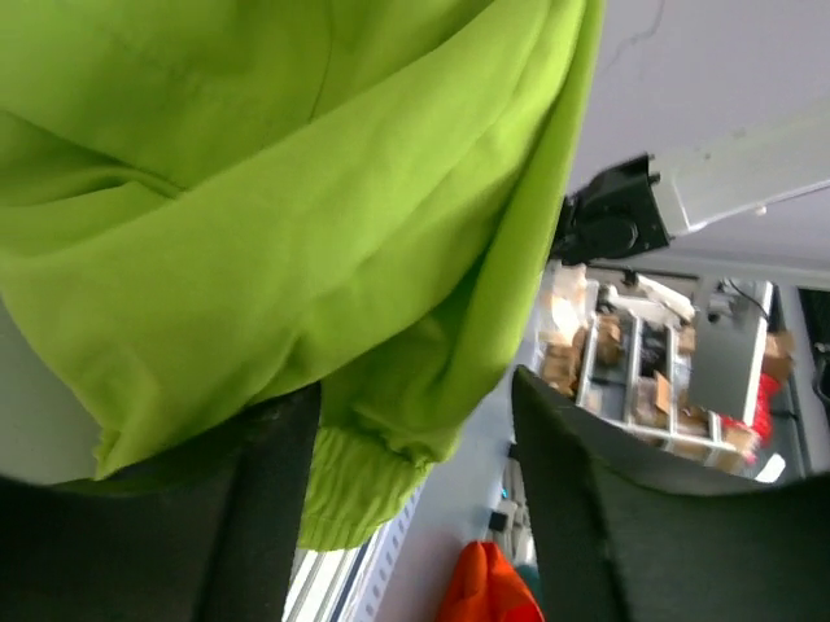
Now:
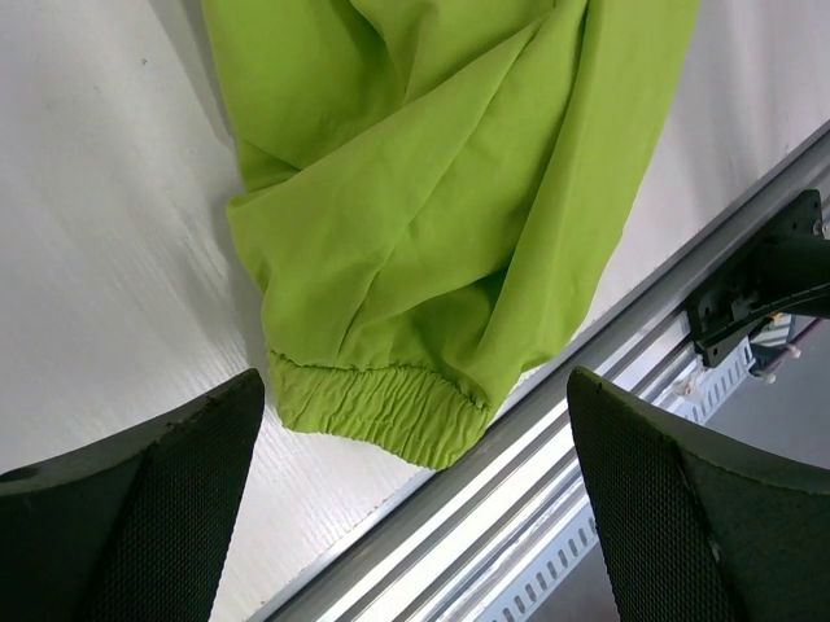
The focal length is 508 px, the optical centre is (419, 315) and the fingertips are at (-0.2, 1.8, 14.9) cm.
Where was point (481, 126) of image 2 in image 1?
[505, 111]
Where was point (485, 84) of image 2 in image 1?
[516, 50]
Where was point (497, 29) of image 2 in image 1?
out of view
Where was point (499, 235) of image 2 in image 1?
[468, 248]
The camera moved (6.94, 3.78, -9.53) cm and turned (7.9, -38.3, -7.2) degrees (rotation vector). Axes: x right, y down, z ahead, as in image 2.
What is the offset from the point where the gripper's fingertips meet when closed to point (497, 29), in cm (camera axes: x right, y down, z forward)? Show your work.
In image 1: out of view, so can't triangulate
Estimated depth ≈ 16.6 cm
Right of the camera = (x - centre x) × depth / focal length = (497 - 419) × 16.6 / 508 = 2.5 cm
Down from the camera = (y - centre y) × depth / focal length = (29 - 315) × 16.6 / 508 = -9.3 cm
Offset = (right, down, depth) - fingertips = (2.5, -9.3, 16.6) - (-0.2, 1.8, 14.9) = (2.7, -11.1, 1.7) cm
Between the fingers? no
